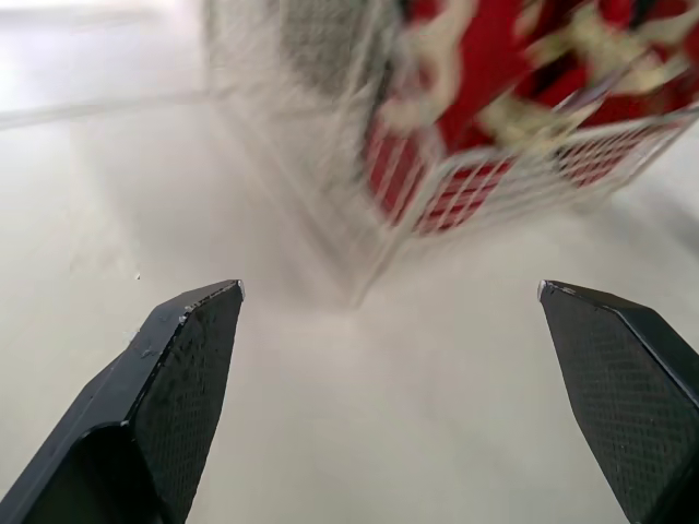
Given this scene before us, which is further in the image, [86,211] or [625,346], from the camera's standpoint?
[86,211]

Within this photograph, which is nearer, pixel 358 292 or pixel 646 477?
pixel 646 477

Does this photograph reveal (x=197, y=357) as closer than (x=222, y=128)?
Yes

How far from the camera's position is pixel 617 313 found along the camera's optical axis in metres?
0.07

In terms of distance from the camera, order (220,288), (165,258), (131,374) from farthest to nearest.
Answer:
(165,258)
(220,288)
(131,374)

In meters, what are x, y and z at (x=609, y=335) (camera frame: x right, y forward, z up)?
(0.044, 0.075, -0.013)

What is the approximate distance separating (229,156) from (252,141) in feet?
0.07

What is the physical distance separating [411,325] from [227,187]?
0.437ft

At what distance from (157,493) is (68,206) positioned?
20.5 cm

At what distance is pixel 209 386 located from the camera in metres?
0.08

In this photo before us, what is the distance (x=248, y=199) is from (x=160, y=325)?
192 millimetres

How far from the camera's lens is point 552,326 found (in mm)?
99

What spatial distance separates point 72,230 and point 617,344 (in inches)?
9.10

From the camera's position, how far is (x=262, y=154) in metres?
0.28

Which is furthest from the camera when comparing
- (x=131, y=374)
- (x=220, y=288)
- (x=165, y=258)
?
(x=165, y=258)

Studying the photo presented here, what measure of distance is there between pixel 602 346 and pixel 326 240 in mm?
186

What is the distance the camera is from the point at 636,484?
6.8 centimetres

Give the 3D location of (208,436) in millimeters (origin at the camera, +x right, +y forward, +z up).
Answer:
(-27, 79, -32)

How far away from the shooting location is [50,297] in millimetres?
188

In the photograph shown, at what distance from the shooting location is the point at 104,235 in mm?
214

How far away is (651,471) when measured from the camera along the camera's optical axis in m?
0.06

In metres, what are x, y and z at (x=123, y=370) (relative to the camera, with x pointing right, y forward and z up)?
(-0.033, 0.062, -0.016)

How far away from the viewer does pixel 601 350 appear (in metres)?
0.08
